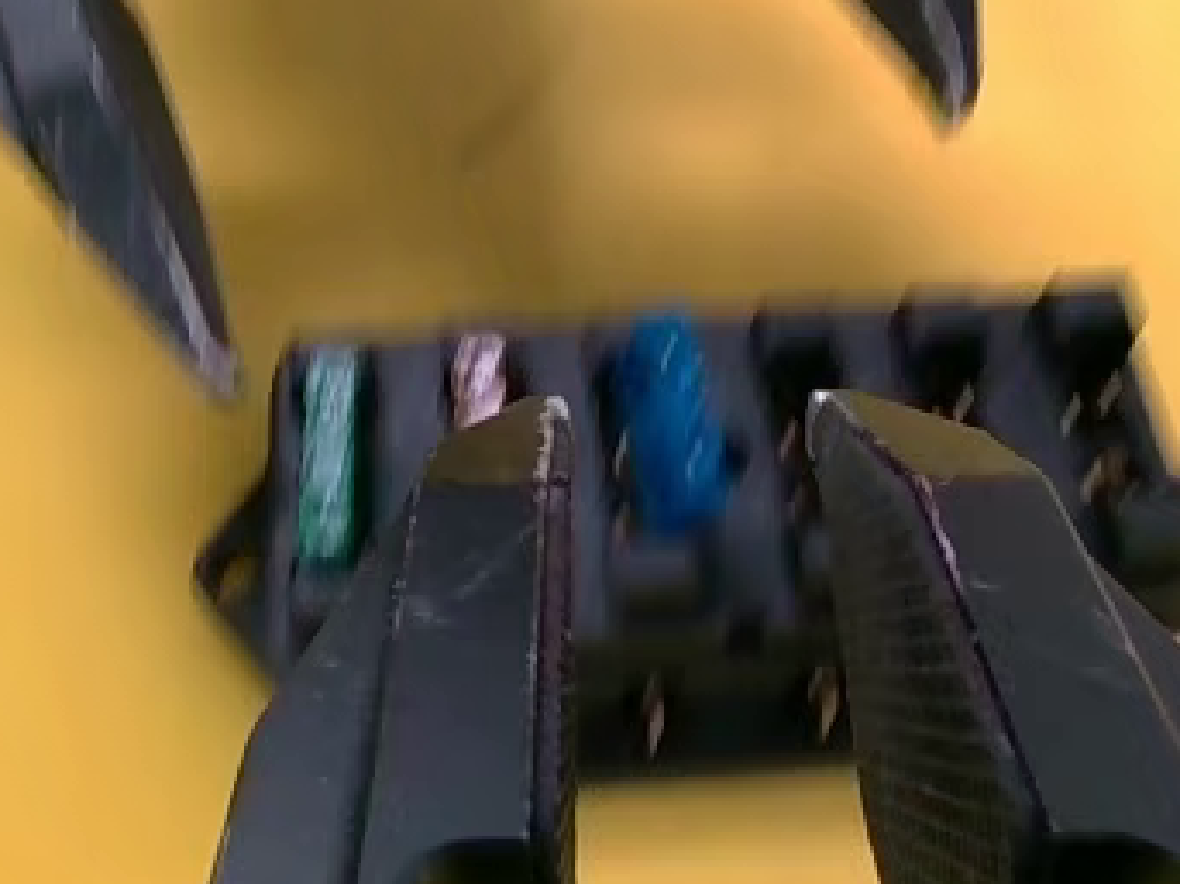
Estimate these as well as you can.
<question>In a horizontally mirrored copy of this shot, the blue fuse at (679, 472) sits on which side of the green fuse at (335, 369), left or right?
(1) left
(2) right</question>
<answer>1</answer>
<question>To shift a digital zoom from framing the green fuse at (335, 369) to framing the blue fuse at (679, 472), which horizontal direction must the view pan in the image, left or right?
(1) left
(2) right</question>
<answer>2</answer>
